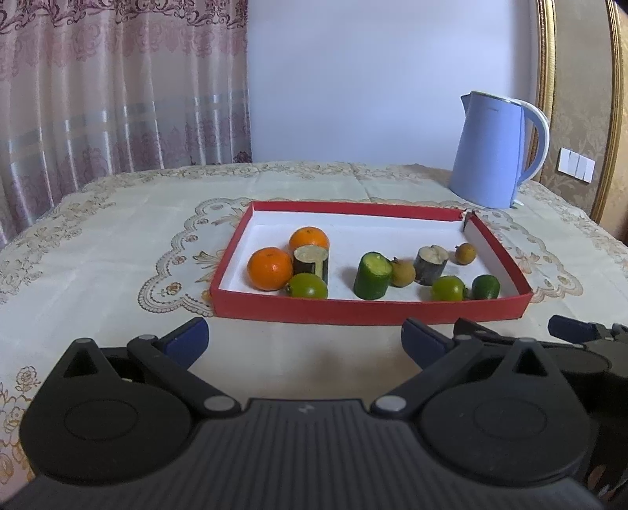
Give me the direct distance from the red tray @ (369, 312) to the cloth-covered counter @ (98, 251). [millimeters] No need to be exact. around 358 millimeters
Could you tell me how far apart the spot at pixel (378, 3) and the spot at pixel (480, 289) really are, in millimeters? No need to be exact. around 1144 millimeters
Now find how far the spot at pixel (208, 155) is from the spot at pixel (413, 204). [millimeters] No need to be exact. around 1003 millimeters
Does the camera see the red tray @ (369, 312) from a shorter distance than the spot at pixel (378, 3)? yes
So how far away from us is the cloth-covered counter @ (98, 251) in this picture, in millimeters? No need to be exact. around 333 millimeters
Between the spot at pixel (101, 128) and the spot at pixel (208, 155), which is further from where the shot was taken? the spot at pixel (208, 155)
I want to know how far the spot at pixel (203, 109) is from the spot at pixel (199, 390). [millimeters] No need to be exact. around 1264 millimeters
